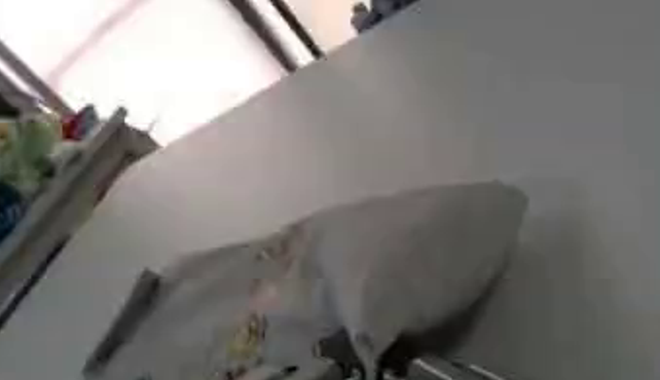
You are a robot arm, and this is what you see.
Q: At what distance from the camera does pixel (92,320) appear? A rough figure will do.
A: 533 millimeters.
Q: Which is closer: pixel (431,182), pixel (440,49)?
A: Pixel (431,182).
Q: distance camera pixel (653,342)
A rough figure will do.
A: 189 millimeters.
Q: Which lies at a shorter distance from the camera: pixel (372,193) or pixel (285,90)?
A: Pixel (372,193).
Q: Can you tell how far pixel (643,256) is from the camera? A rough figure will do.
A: 214 millimeters.
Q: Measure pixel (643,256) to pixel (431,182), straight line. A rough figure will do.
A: 136 millimeters.
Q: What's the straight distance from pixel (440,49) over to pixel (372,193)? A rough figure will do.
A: 142 millimeters.
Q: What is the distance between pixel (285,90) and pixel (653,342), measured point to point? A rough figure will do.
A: 491 millimeters.
